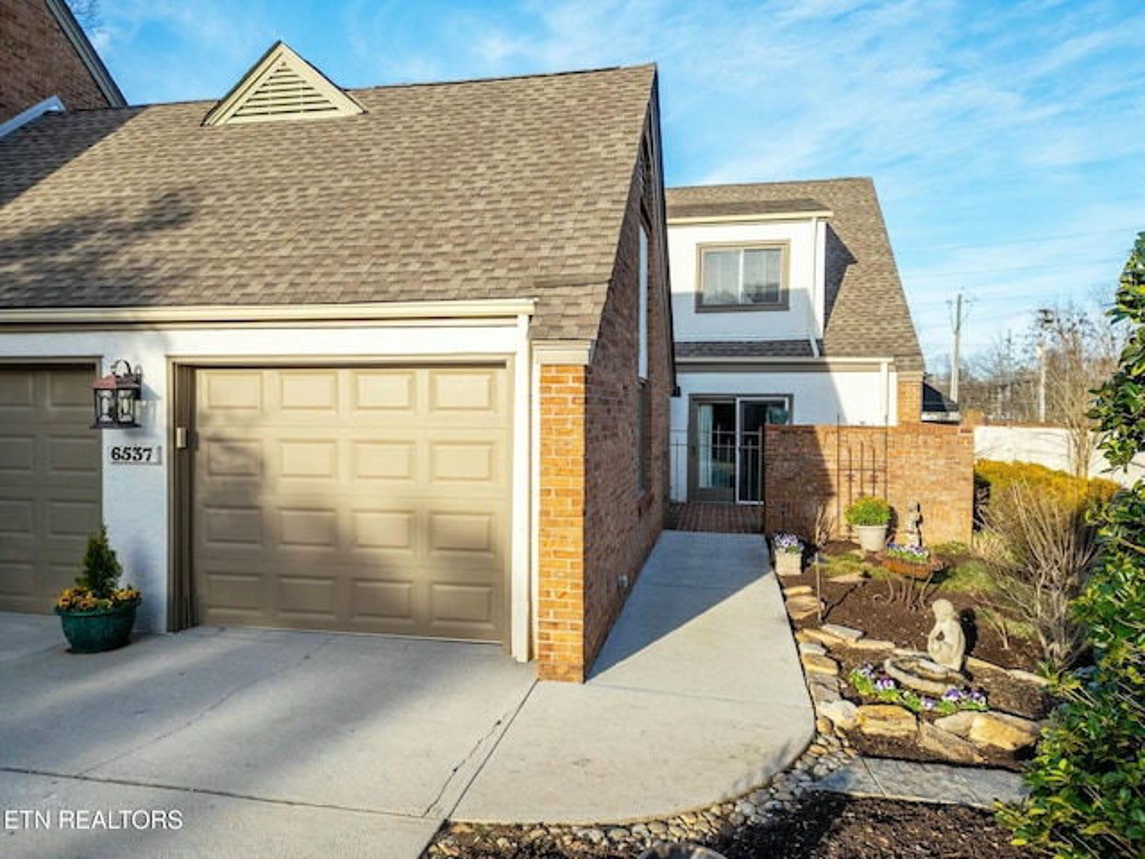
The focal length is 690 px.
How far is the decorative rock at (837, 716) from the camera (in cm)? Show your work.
Opposite edges: (816, 710), (858, 710)
Physical span ≈ 29.1 cm
Span in pixels = 858 - 816 = 42 px
Depth = focal length × physical span / span in pixels = 690 × 29.1 / 42 = 478.1 cm
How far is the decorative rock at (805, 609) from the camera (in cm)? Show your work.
Opposite edges: (786, 608), (821, 608)
Physical span ≈ 38.1 cm
Span in pixels = 821 - 786 = 35 px
Depth = focal length × physical span / span in pixels = 690 × 38.1 / 35 = 751.1 cm
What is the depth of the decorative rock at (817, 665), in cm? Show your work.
Opposite edges: (801, 662), (838, 667)
Physical span ≈ 31.3 cm
Span in pixels = √((838 - 801)² + (667 - 662)²) = 37 px
Depth = focal length × physical span / span in pixels = 690 × 31.3 / 37 = 583.7 cm
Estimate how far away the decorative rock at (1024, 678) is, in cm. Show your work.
Opposite edges: (1006, 671), (1047, 683)
Physical span ≈ 34.9 cm
Span in pixels = √((1047 - 1006)² + (683 - 671)²) = 43 px
Depth = focal length × physical span / span in pixels = 690 × 34.9 / 43 = 560.0 cm
